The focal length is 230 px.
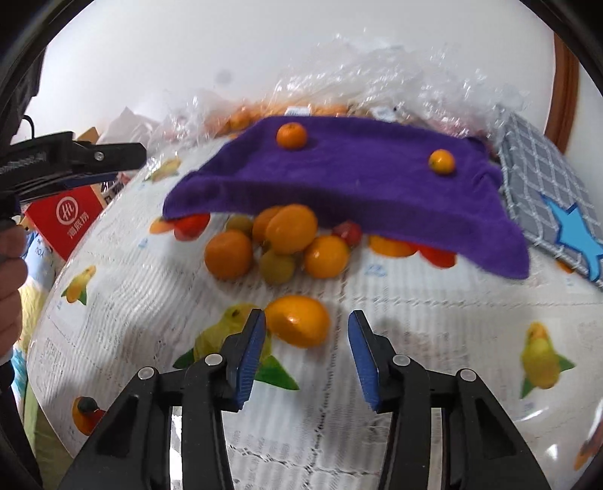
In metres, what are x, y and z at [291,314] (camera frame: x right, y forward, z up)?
(-0.007, 0.116, -0.030)

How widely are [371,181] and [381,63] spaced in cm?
29.9

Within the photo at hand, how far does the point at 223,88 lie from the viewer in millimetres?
435

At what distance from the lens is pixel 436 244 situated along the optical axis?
178 millimetres

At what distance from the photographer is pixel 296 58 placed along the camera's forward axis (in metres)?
0.33

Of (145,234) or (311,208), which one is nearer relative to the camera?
(311,208)

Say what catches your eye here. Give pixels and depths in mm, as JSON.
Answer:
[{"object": "small orange", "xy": [442, 163], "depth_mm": 231}, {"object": "purple towel", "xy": [358, 180], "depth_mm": 245}]

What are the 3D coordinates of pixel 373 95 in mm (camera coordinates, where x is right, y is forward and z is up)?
(123, 334, 292)

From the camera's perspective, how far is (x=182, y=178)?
0.746ft

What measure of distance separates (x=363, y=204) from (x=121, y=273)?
256 mm

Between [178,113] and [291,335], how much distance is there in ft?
1.57

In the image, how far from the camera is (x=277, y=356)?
138 mm

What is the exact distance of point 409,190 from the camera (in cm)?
22.9

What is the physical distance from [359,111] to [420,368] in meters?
0.40

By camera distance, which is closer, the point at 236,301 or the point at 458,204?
the point at 236,301

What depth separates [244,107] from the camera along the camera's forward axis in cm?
39.9

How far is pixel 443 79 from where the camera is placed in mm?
251
